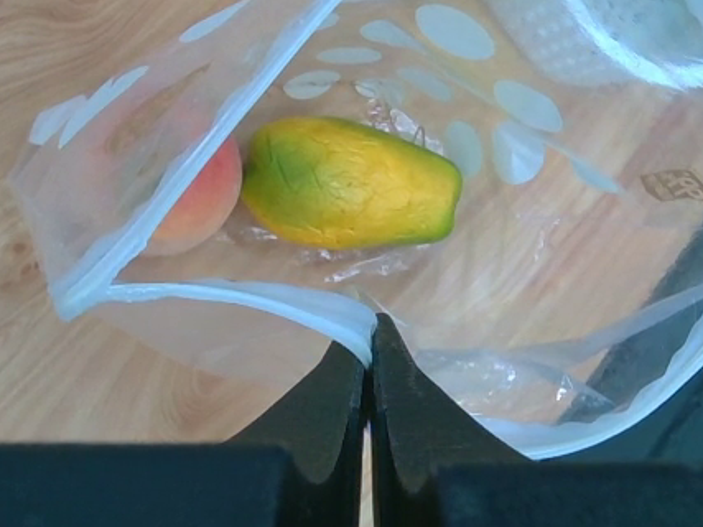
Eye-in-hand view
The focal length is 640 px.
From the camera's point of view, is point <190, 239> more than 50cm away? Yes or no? no
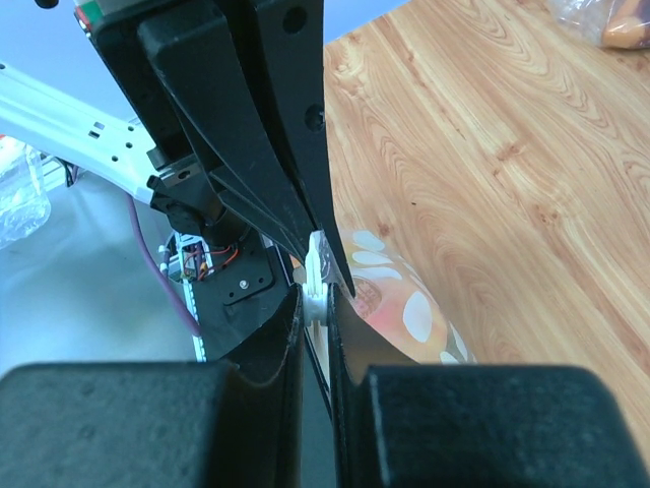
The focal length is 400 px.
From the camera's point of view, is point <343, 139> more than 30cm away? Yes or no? yes
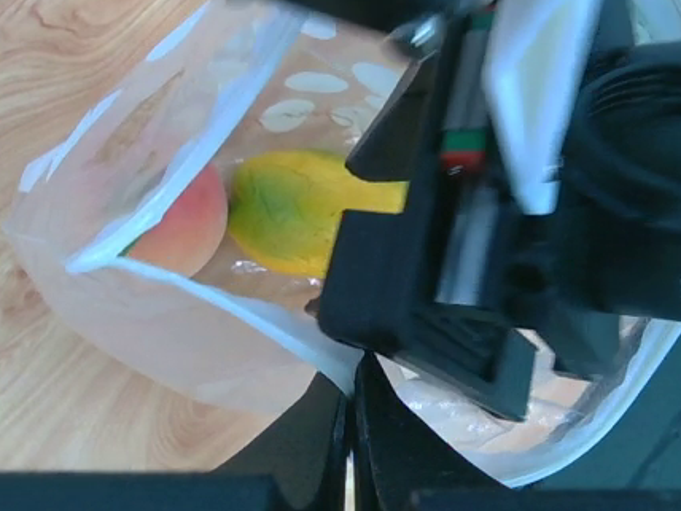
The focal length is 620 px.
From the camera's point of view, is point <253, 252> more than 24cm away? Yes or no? yes
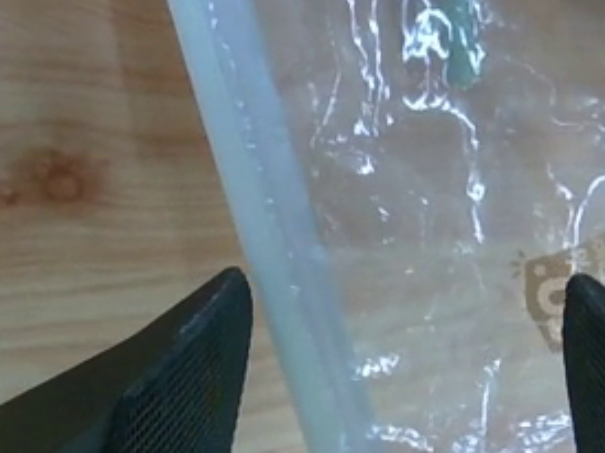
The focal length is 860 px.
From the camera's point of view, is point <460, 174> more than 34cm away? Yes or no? no
